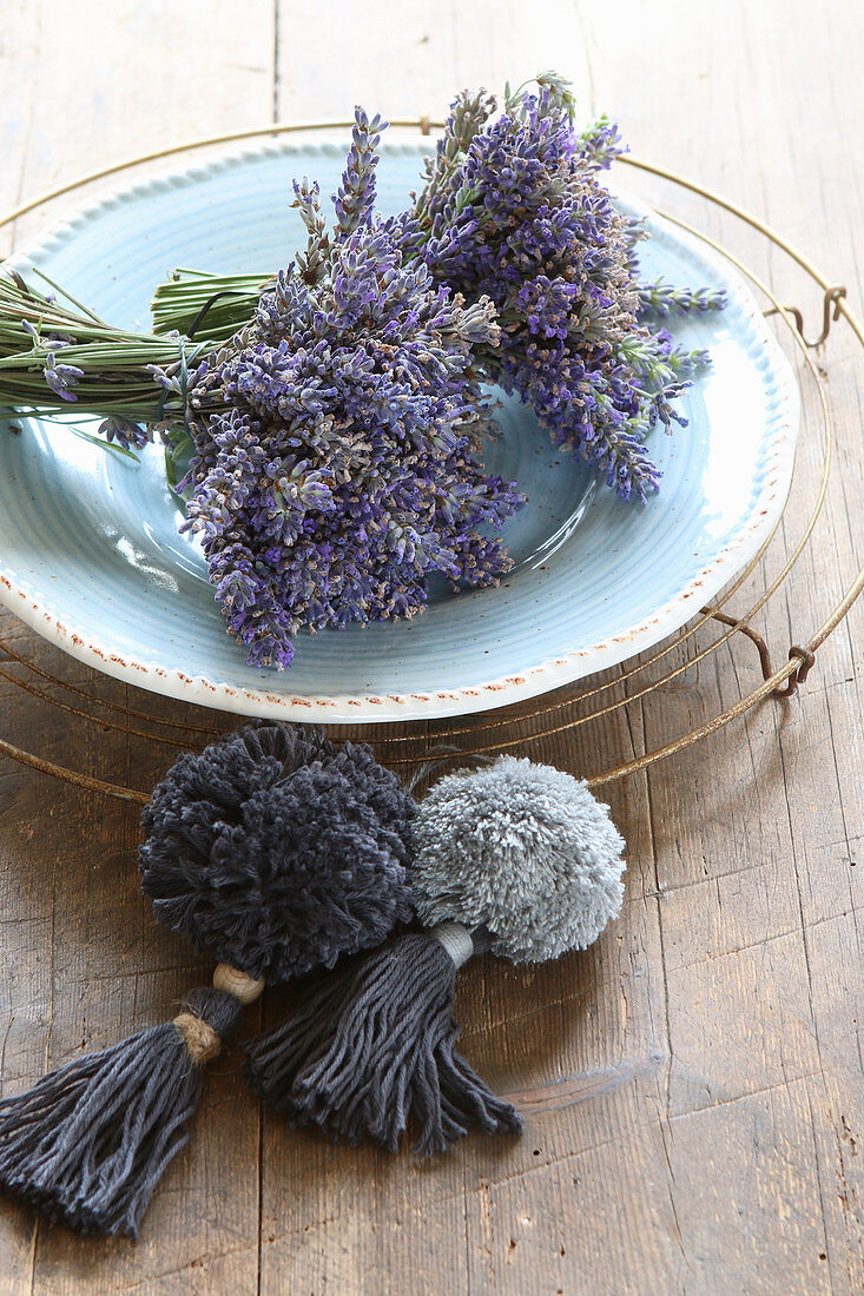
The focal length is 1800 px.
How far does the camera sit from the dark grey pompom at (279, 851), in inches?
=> approx. 20.5in
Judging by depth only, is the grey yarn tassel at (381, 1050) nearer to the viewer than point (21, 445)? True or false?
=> true
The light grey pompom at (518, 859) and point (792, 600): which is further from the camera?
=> point (792, 600)
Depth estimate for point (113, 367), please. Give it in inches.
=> approx. 23.6in
